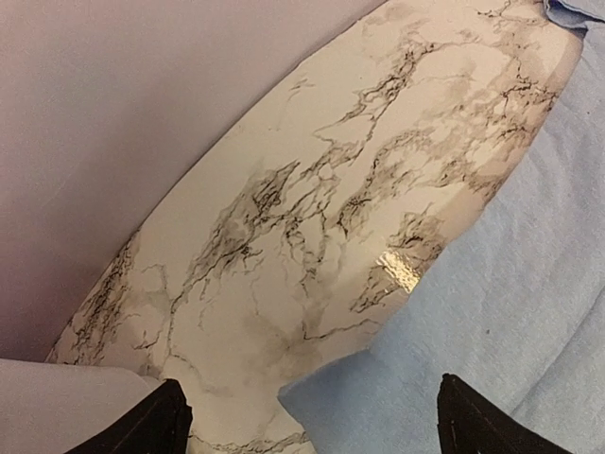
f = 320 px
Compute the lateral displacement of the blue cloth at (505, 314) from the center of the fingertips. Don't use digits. right: eleven centimetres
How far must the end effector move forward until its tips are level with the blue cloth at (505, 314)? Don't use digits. five centimetres
